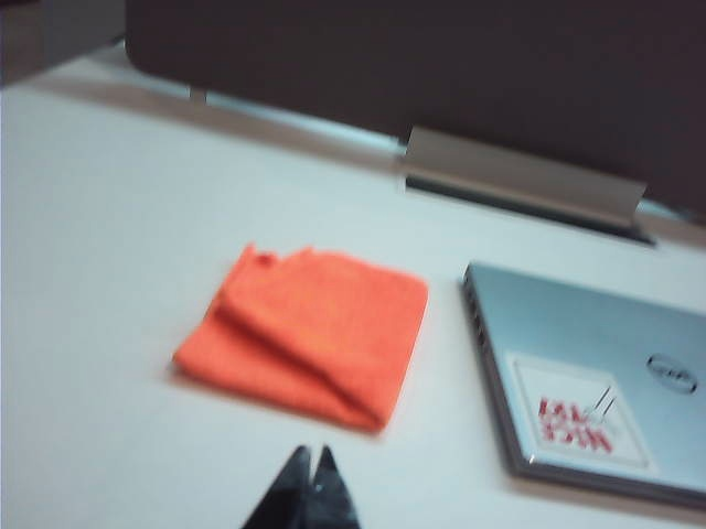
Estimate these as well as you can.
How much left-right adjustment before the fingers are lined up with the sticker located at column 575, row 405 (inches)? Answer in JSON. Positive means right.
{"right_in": 6.3}
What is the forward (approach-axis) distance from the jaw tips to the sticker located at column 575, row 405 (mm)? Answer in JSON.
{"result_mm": 203}
